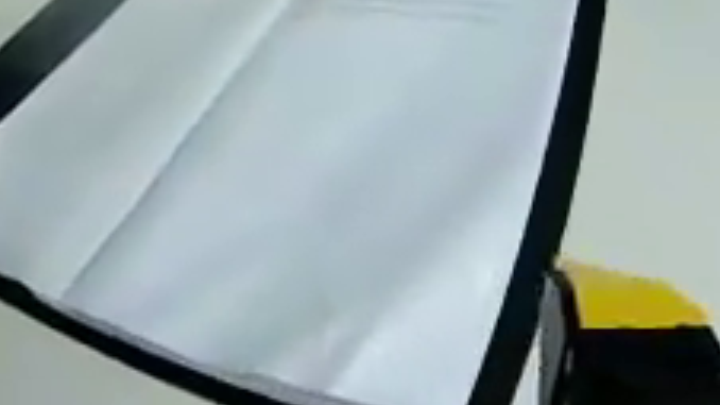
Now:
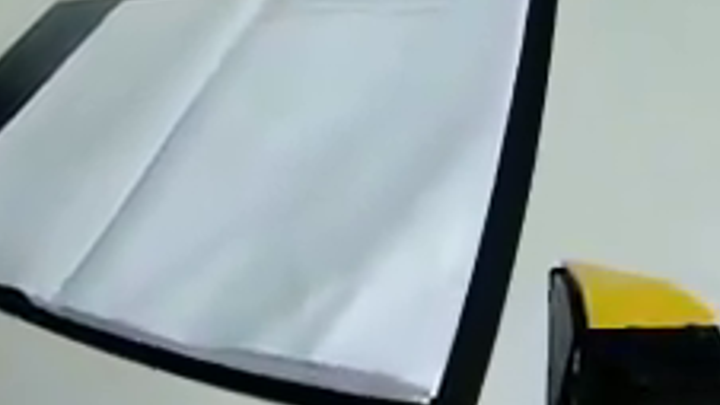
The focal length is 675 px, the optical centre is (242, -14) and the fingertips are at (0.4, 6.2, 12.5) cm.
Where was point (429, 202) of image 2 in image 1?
[463, 225]
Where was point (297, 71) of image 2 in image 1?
[331, 72]
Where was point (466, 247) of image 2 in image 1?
[499, 275]
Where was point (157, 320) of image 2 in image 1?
[168, 332]
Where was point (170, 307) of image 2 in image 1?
[182, 320]
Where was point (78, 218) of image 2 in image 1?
[89, 214]
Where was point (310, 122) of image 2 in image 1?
[342, 129]
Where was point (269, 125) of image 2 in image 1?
[298, 129]
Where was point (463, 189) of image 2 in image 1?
[500, 213]
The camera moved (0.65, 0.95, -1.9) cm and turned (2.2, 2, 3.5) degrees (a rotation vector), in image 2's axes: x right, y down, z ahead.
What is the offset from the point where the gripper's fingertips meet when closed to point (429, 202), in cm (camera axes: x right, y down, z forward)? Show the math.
Match in image 1: (463, 225)
Lens distortion: too large to triangulate
Depth by eye ≈ 25.9 cm
Right of the camera ≈ 7.6 cm
Down from the camera ≈ 8.8 cm
From the fingertips = (right, down, depth) − fingertips = (7.6, 8.8, 25.9) − (0.4, 6.2, 12.5) = (7.2, 2.6, 13.4) cm
Would the fingertips close on that exact spot? no
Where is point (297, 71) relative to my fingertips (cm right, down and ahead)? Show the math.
Match in image 1: (331, 72)
Lens distortion: small
Corrected for the turn = (331, 72) rotated by (-2.2, -2, -3.5) degrees = (313, 93)
Disparity in y = 93 − 71 = 22 px
Pixels from centre = 93 − (-14) = 107 px
Depth = (focal length × move down − pixels from centre × move ahead) ÷ disparity = (675 × 0.95 − 107 × (-1.9)) ÷ 22 = (641.25 − (-203.3)) ÷ 22 = 844.55 ÷ 22 = 38.4 cm
Right of the camera = (x − centre x) × depth ÷ focal length = (297 − 242) × 38.4 ÷ 675 = 3.1 cm
Down from the camera = (y − centre y) × depth ÷ focal length = (71 − (-14)) × 38.4 ÷ 675 = 4.8 cm
From the fingertips = (right, down, depth) − fingertips = (3.1, 4.8, 38.4) − (0.4, 6.2, 12.5) = (2.7, -1.4, 25.9) cm
Would the fingertips close on that exact spot? no
